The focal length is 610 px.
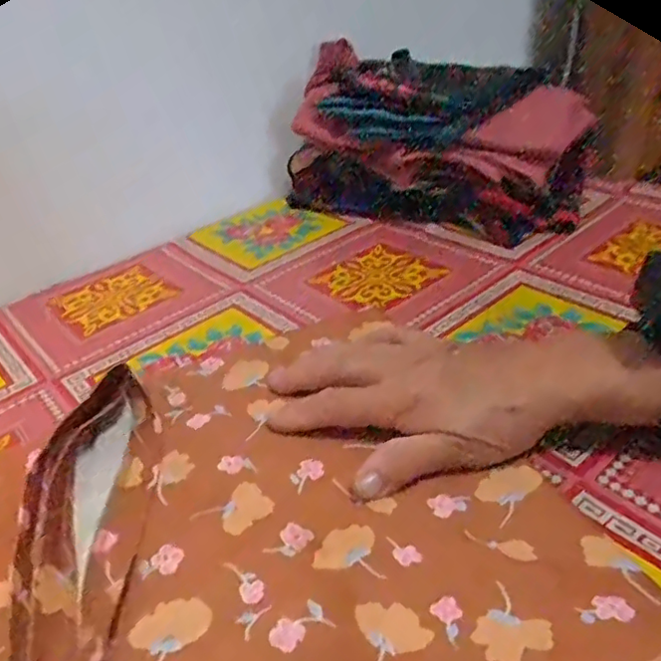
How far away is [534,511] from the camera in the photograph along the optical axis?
0.279m

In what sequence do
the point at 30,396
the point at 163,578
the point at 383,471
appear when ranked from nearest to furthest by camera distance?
the point at 163,578, the point at 383,471, the point at 30,396

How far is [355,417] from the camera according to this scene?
0.328 m

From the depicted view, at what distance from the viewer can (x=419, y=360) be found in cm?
33.8

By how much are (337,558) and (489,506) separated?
2.99 inches

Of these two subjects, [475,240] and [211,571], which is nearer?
[211,571]

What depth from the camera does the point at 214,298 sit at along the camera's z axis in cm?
48.1

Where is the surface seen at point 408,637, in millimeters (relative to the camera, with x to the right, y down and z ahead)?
(31, 121, 239)

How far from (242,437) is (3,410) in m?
0.174

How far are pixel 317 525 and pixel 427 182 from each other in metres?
0.345

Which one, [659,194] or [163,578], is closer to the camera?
[163,578]

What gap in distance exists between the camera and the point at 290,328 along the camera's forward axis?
437 millimetres

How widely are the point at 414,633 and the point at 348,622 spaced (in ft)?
0.086

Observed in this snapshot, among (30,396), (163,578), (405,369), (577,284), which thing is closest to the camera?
(163,578)

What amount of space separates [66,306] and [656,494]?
0.434 metres

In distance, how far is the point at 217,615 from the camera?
0.826 ft

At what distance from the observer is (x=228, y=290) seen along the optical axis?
486 millimetres

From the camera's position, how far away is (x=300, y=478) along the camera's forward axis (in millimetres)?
313

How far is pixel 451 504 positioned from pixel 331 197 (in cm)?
36.5

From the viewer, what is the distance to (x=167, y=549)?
280 mm

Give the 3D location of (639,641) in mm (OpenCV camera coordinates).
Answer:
(115, 116, 225)

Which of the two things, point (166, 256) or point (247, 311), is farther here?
point (166, 256)

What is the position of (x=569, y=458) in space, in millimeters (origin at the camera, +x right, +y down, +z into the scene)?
(123, 65, 310)
